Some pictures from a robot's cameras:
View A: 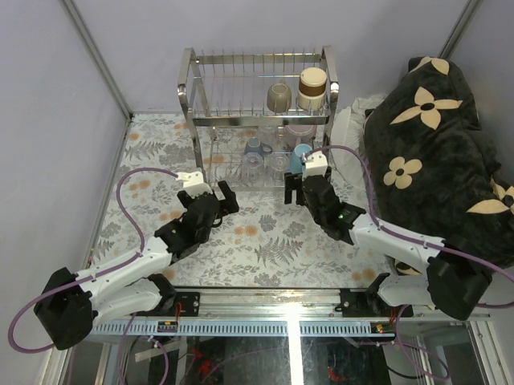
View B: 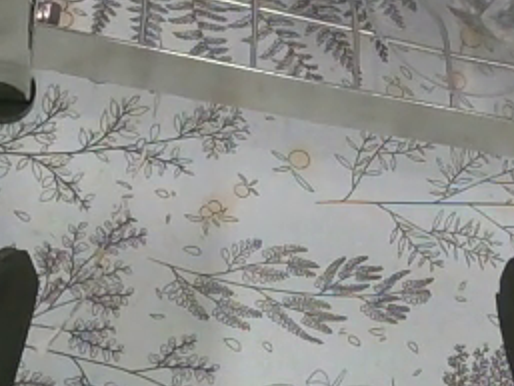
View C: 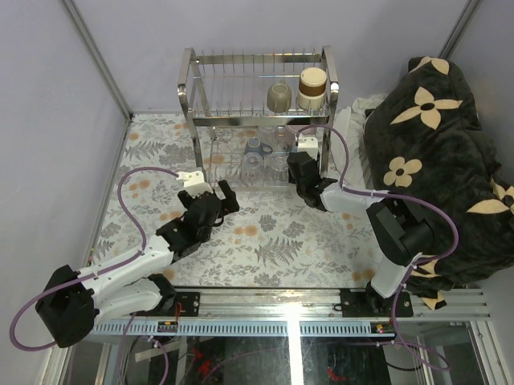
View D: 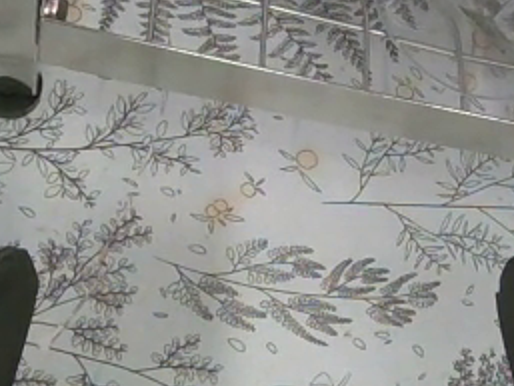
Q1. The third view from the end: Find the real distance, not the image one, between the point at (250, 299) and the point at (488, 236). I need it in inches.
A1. 4.3 inches.

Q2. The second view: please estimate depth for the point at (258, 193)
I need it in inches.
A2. 11.8 inches.

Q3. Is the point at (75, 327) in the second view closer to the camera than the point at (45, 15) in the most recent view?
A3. No.

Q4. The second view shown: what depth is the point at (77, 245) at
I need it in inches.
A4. 10.8 inches.

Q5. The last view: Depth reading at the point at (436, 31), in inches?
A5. 13.3 inches.

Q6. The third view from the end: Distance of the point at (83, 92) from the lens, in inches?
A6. 11.4 inches.

